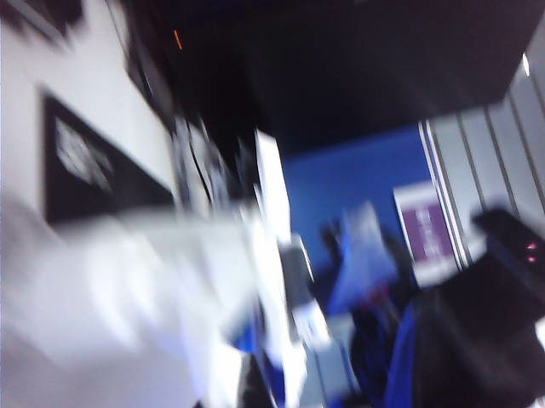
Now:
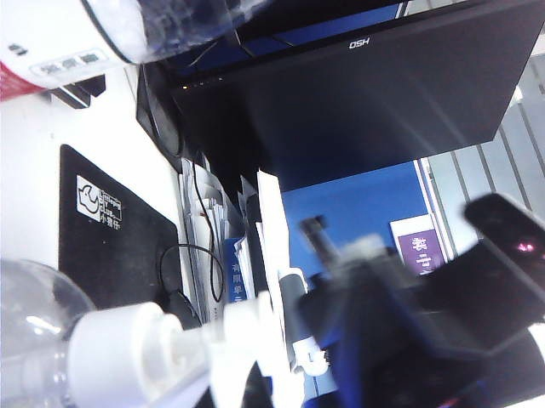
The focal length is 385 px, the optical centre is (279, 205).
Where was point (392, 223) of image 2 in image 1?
[395, 190]
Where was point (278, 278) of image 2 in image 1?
[278, 245]
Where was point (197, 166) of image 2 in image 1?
[193, 129]
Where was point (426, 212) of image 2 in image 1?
[429, 179]
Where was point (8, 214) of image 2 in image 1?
out of view
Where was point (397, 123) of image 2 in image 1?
[400, 84]
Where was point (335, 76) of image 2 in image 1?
[336, 31]
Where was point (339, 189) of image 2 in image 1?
[340, 156]
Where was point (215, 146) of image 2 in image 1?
[212, 109]
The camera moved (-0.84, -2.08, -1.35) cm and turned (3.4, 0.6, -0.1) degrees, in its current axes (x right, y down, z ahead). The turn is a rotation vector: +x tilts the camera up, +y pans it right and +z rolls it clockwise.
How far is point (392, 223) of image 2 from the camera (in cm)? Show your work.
Same point in image 1: (395, 190)
Lens distortion: small
Corrected for the turn = (395, 190) rotated by (-3.4, -0.6, 0.1) degrees = (391, 213)
Disparity in y = 213 - 223 = -10 px
Pixels from centre = 213 - 205 = 8 px
Depth = (focal length × move down - pixels from centre × move ahead) / disparity = (385 × (-2.08) - 8 × (-1.35)) / (-10) = (-800.8 - (-10.8)) / (-10) = -790 / (-10) = 79.0 cm
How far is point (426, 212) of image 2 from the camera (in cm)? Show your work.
Same point in image 1: (429, 179)
Lens distortion: small
Corrected for the turn = (429, 179) rotated by (-3.4, -0.6, 0.1) degrees = (424, 202)
Disparity in y = 202 - 212 = -10 px
Pixels from centre = 202 - 205 = -3 px
Depth = (focal length × move down - pixels from centre × move ahead) / disparity = (385 × (-2.08) - (-3) × (-1.35)) / (-10) = (-800.8 - 4.05) / (-10) = -804.85 / (-10) = 80.5 cm
